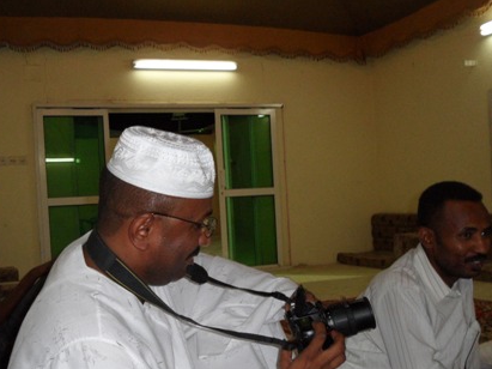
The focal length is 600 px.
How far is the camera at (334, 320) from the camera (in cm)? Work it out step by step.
Opposite edges: (285, 317), (375, 317)
Real size: about 16.8 cm
Size in the image = 375 - 285 = 90 px
Depth = focal length * real size / size in the image = 600 * 16.8 / 90 = 112.0 cm
